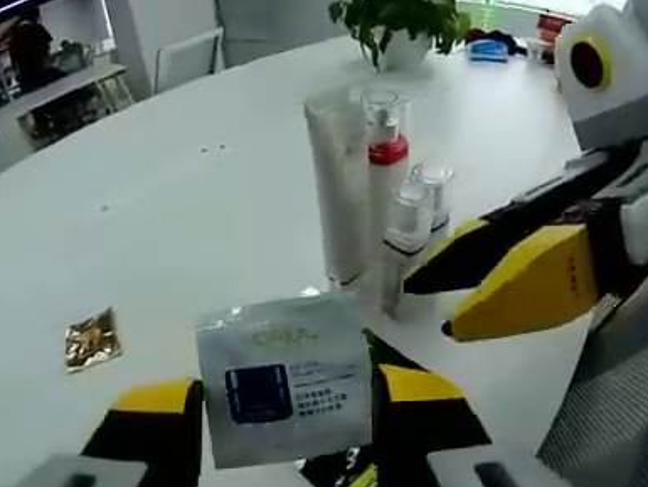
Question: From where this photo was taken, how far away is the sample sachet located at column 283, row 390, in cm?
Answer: The depth is 11.7cm.

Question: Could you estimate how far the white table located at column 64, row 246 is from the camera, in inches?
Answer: The white table located at column 64, row 246 sits about 16.1in away.

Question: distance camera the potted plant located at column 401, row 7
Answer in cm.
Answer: The depth is 72.8cm.

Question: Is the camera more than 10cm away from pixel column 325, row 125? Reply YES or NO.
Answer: YES

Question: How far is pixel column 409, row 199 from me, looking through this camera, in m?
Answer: Roughly 0.224m.

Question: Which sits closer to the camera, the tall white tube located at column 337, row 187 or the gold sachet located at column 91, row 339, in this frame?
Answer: Closer: the tall white tube

